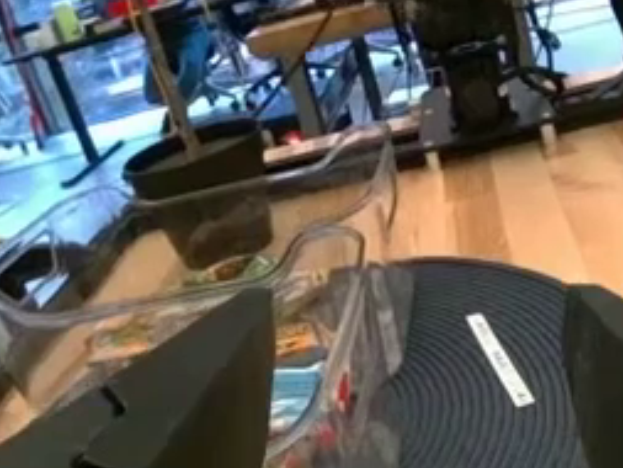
Of the two, pixel <200, 461> and pixel <168, 215>, which one is farther back?
Checking pixel <200, 461> against pixel <168, 215>, the farther from the camera turns out to be pixel <168, 215>.
Quick one: depth of pixel <289, 62>? Roughly is fine.
The camera sees pixel <289, 62> at a depth of 208 cm.
What's the distance to pixel <277, 242> from the camera position? Roughly is fine.
Looking through the camera, pixel <277, 242> is about 68 cm away.
Pixel <483, 11> closer than pixel <40, 119>? (Y/N)
Y
What is the direct line distance between pixel <40, 119> and pixel <277, 242>? Roughly is fine.
In the real scene, pixel <40, 119> and pixel <277, 242> are separated by 456 cm, point to point.
So how far away from us is pixel <407, 163> in this picture? Roughly is fine.
From the viewpoint of this photo, pixel <407, 163> is 76 cm away.
